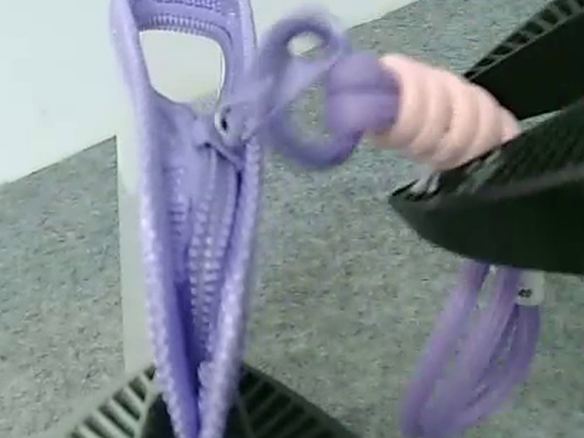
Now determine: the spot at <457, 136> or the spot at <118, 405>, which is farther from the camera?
spot at <457, 136>
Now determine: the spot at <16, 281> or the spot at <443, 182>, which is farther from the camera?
spot at <16, 281>
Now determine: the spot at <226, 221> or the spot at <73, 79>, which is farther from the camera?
spot at <73, 79>
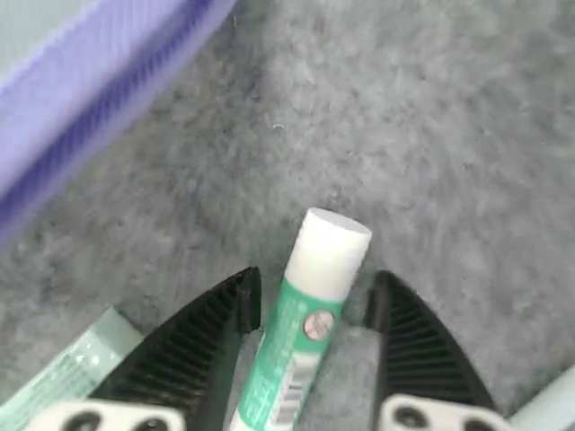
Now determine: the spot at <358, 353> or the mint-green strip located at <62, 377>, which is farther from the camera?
spot at <358, 353>
